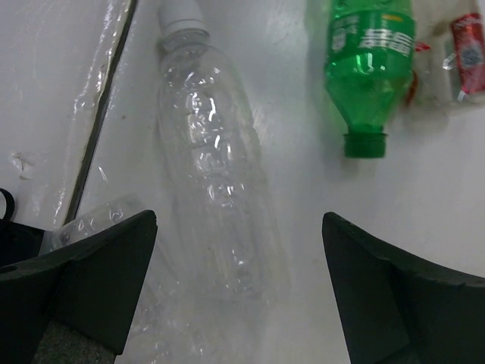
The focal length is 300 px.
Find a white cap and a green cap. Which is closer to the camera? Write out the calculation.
White cap: at (177, 14), depth ~ 19.5 cm
Green cap: at (366, 145), depth ~ 21.8 cm
Compare the depths: 19.5 < 21.8
Answer: white cap
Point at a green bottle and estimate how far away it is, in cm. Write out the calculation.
Position in the image: (371, 32)
Endpoints: (326, 75), (410, 81)
Span in the image = sqrt((410 - 326)**2 + (81 - 75)**2) = 84 px
Physical span ~ 5.7 cm
Depth = focal length * physical span / span in the image = 300 * 5.7 / 84 = 20.4 cm
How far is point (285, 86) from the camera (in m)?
0.239
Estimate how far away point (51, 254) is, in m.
0.091
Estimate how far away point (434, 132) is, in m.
0.258
